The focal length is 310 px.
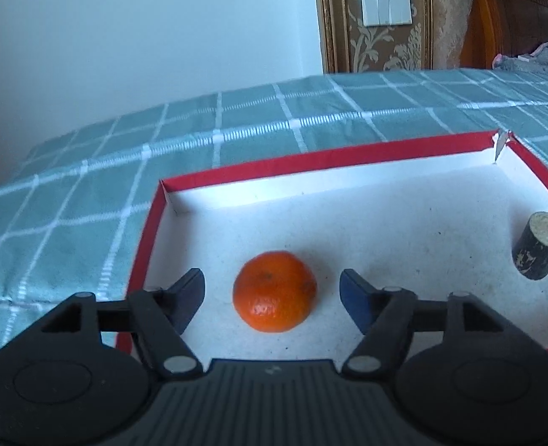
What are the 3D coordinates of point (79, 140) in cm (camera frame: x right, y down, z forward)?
(-32.1, -12.9, 43.2)

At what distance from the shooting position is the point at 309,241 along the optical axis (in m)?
0.216

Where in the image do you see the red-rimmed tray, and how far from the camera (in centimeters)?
[324,157], 24.2 centimeters

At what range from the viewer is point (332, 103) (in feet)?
1.312

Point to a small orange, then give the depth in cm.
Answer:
(274,290), 15.3 cm

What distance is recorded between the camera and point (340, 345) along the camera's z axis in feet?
0.523

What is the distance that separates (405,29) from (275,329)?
34.41 inches

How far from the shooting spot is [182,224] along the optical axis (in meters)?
0.246

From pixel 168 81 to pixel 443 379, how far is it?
744mm

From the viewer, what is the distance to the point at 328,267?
19.9 cm

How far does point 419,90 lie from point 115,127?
48.8cm

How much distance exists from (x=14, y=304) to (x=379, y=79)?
56.8cm

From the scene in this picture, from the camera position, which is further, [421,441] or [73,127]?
[73,127]

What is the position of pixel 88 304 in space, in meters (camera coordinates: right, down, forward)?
(-0.057, 0.027, 0.083)

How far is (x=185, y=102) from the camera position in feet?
1.553

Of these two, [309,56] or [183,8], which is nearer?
[183,8]

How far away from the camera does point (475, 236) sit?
19.8cm

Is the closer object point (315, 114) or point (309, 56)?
point (315, 114)

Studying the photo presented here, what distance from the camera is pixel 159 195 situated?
22.9 centimetres

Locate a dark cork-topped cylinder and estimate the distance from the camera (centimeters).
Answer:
(539, 245), 14.5 centimeters
